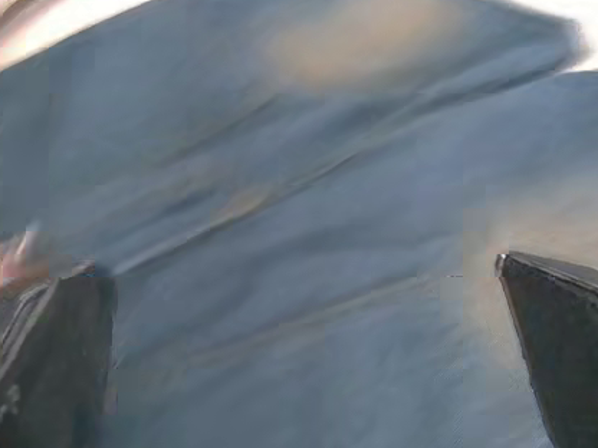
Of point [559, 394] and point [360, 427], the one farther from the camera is point [360, 427].
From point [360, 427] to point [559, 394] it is 5.4 inches.
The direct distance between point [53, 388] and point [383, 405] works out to 6.5 inches.
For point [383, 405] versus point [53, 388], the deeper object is point [383, 405].
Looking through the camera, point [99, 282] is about 3.8 inches away.
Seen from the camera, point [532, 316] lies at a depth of 3.6 inches.
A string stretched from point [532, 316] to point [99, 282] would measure 2.9 inches.
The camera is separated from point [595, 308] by 2.9 inches.
